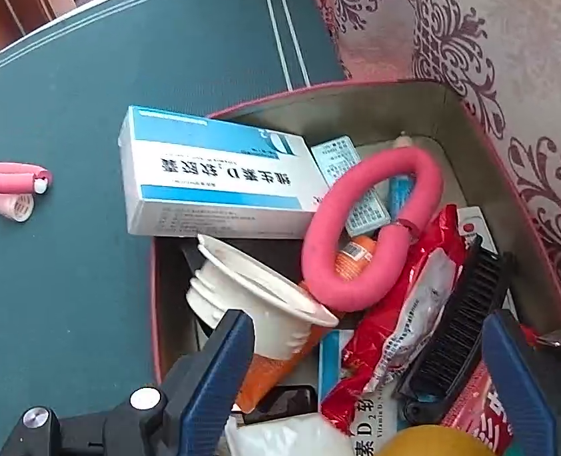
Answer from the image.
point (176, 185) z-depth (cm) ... 17.6
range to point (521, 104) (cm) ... 14.7
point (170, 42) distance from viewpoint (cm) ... 36.6
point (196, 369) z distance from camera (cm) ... 9.2
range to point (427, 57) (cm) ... 22.1
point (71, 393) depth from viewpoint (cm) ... 23.3
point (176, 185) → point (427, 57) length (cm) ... 16.4
